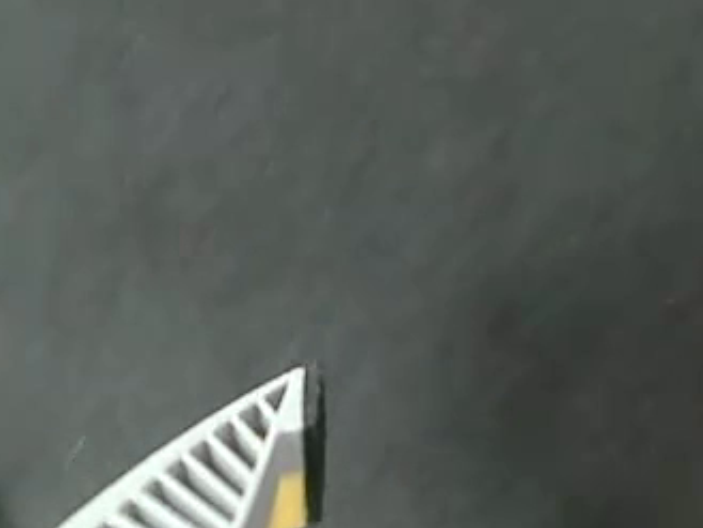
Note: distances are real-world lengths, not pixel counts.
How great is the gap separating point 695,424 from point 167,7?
130 mm

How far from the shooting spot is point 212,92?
0.193 meters

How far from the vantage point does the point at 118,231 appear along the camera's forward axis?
0.190m

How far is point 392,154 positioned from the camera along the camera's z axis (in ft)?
0.592

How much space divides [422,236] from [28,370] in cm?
7.9

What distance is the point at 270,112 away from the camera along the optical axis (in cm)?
18.9

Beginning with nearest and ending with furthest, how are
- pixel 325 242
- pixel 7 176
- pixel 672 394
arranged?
pixel 672 394 → pixel 325 242 → pixel 7 176

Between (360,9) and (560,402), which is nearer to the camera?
(560,402)

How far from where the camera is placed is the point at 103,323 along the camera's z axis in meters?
0.186

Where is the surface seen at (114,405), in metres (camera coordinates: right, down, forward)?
(-0.044, 0.026, 0.181)

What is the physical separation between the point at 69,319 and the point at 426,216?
0.071 metres

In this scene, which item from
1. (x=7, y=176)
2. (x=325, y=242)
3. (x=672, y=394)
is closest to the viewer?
(x=672, y=394)

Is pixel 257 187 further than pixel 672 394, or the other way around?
pixel 257 187

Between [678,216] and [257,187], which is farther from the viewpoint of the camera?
[257,187]

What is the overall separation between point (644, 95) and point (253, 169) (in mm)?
73

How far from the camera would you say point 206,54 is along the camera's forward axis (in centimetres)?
19.6

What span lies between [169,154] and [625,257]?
0.089 m

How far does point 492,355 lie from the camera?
167 mm

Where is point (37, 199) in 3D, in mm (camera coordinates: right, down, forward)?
(-63, -13, 196)

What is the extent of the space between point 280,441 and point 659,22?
0.109 meters

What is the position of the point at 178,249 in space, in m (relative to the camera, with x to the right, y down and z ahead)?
(-0.033, -0.003, 0.186)

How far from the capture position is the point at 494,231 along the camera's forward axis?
0.172 meters

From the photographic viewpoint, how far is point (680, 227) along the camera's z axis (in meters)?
0.165
